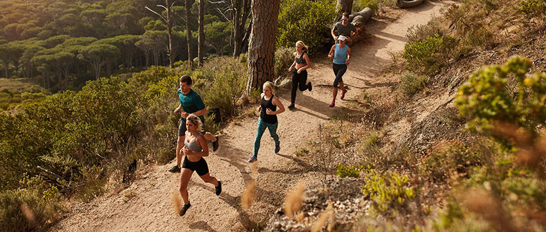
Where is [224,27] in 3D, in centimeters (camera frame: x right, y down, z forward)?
(-783, -1431, 4619)

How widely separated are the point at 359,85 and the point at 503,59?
3.78 m

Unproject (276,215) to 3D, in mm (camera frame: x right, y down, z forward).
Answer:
(42, 1262, 3613)

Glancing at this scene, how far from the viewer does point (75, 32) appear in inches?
2338

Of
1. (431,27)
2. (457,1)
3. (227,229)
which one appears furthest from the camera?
(457,1)

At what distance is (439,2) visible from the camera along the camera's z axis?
16375mm

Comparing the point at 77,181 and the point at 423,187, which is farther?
the point at 77,181

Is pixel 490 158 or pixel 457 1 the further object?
pixel 457 1

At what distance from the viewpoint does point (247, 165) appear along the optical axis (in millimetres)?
5941

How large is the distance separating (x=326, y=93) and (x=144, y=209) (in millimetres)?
5854

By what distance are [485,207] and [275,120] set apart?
377 cm

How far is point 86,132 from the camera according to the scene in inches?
308

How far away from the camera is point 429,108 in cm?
574

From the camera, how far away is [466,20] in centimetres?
871

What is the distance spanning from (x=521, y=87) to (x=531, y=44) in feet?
15.0

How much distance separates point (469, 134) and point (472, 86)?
6.69 ft

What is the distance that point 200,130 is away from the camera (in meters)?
4.45

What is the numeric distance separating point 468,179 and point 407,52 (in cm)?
539

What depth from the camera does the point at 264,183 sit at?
206 inches

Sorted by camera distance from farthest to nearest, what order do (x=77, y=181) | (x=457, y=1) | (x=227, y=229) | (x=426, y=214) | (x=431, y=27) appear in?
1. (x=457, y=1)
2. (x=431, y=27)
3. (x=77, y=181)
4. (x=227, y=229)
5. (x=426, y=214)

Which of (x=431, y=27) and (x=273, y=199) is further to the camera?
(x=431, y=27)

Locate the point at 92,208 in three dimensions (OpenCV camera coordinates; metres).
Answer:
(-3.54, 1.81, 5.58)

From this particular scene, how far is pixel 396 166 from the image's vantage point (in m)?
3.96
